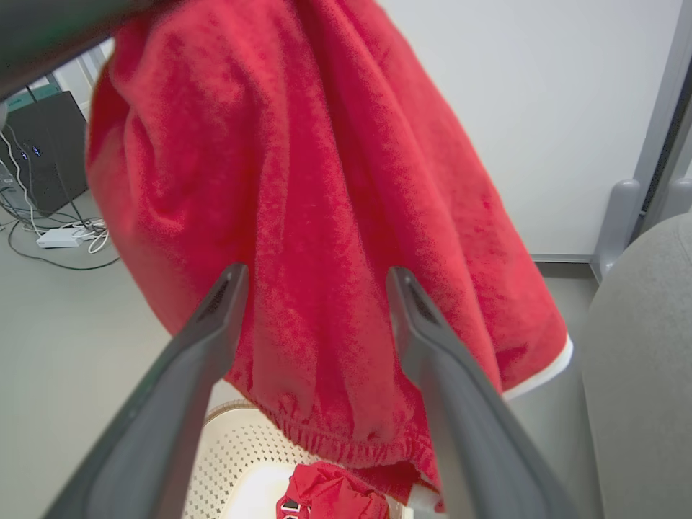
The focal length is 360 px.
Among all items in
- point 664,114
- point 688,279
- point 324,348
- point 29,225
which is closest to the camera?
point 324,348

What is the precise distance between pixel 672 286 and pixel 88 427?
3.008ft

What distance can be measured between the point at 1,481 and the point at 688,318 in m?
1.033

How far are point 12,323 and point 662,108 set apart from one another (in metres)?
1.572

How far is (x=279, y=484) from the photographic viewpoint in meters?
0.515

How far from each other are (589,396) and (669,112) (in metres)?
0.433

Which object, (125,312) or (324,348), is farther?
(125,312)

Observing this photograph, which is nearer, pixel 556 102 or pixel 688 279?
pixel 688 279

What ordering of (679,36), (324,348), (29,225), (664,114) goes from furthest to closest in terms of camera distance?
(29,225) → (664,114) → (679,36) → (324,348)

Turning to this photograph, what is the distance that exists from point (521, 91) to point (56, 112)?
79.39 inches

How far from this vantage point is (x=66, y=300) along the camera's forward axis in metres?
0.989

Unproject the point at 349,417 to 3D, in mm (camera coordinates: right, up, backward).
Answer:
(1, -55, -123)

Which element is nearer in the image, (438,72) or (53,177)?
(438,72)

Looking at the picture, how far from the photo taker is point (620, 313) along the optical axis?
0.387 m

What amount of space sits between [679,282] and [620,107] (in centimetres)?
34.7

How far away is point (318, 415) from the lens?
4.82 inches

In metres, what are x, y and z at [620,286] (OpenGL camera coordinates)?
(0.303, -0.030, -0.401)

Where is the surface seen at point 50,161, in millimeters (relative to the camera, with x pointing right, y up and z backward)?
(-1402, 468, -1531)

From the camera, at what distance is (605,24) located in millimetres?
476

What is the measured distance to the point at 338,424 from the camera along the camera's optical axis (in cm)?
12.3

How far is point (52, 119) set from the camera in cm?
154.3

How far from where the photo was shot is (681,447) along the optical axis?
25.5cm

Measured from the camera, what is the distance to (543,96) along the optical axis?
550 millimetres
